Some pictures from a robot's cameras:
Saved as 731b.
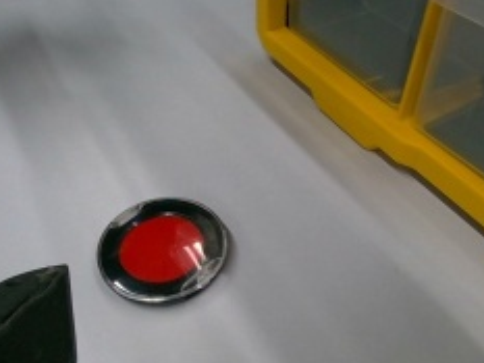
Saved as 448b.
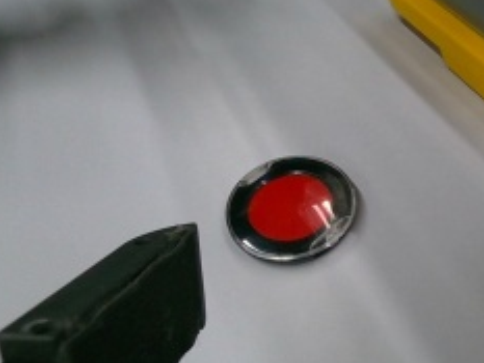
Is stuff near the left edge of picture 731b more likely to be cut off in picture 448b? no
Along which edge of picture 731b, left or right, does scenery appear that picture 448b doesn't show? right
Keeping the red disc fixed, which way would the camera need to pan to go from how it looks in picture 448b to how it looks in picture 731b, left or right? right
